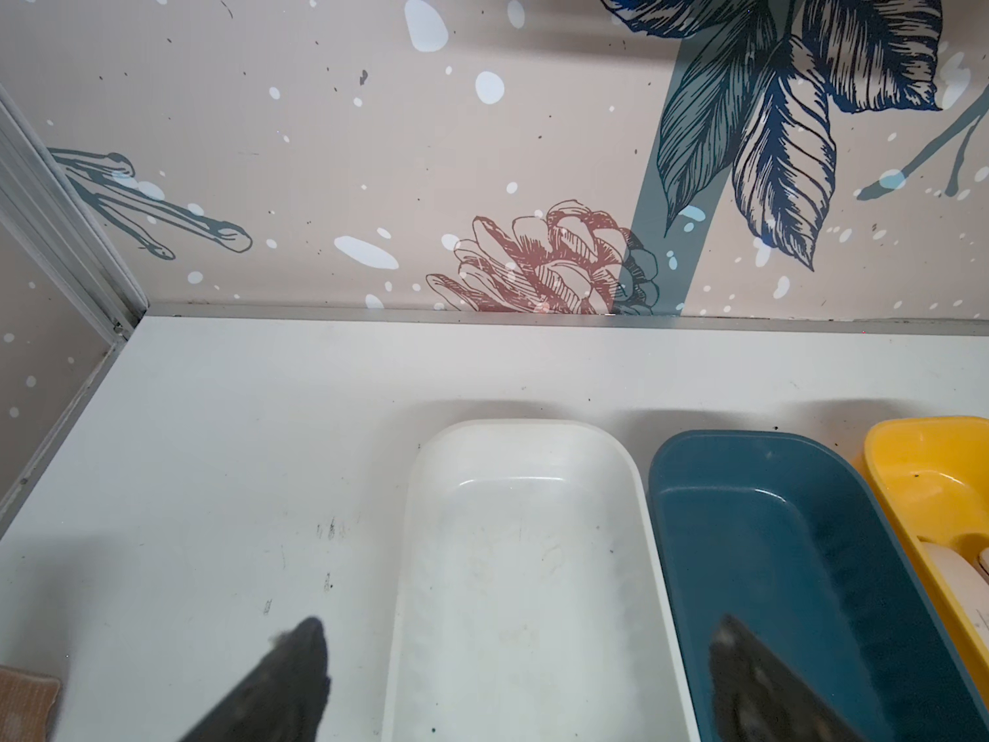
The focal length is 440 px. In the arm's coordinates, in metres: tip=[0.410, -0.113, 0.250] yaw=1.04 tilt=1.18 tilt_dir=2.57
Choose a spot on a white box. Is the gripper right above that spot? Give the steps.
White box: at (523, 517)
Spot straight below the gripper: (483, 736)
Gap right in the image ≈ 0.026 m
Gap up in the image ≈ 0.133 m
Image right, in the arm's axes = (cos(yaw), sin(yaw)) = (cos(1.04), sin(1.04)) = (0.506, 0.862)
Image up, in the arm's axes = (-sin(yaw), cos(yaw)) = (-0.862, 0.506)
Move = gap right × image right + gap up × image up = 0.026 × (0.506, 0.862) + 0.133 × (-0.862, 0.506) = (-0.101, 0.090) m
New position = tip + move = (0.410, -0.113) + (-0.101, 0.090) = (0.309, -0.023) m
Distance to move = √((-0.101)² + 0.090²) = 0.135 m
Lined up (within 0.02 m)? 0.135 ≥ 0.02, so no
